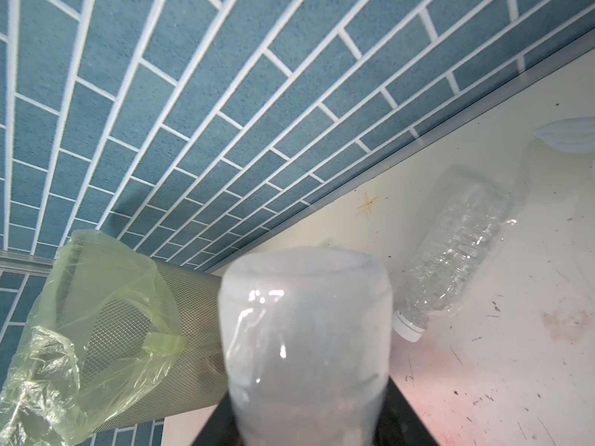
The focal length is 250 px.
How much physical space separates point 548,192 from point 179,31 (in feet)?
1.213

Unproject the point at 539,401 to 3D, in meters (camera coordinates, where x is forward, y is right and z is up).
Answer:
(0.188, 0.196, -0.135)

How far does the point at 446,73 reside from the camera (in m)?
0.286

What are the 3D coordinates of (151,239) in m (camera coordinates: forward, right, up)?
(0.581, -0.328, -0.036)

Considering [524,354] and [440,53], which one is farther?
[440,53]

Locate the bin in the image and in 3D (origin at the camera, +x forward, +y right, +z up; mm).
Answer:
(192, 301), at (395, -162, -116)

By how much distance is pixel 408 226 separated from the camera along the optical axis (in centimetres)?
31.3

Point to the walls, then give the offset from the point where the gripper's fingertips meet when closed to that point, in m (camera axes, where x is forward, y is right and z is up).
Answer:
[215,115], offset (0.227, -0.102, 0.177)

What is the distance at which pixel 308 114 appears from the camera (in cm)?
32.3

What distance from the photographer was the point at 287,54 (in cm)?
26.3

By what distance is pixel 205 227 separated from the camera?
54.8 cm

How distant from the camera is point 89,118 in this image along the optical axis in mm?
317

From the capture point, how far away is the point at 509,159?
25.7 centimetres

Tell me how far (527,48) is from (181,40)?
0.356 m

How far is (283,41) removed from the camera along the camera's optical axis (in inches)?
9.95

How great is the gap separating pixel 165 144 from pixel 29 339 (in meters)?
0.241

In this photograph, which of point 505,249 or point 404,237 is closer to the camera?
point 505,249

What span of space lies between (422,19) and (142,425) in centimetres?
93.4

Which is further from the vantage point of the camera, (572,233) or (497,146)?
(497,146)
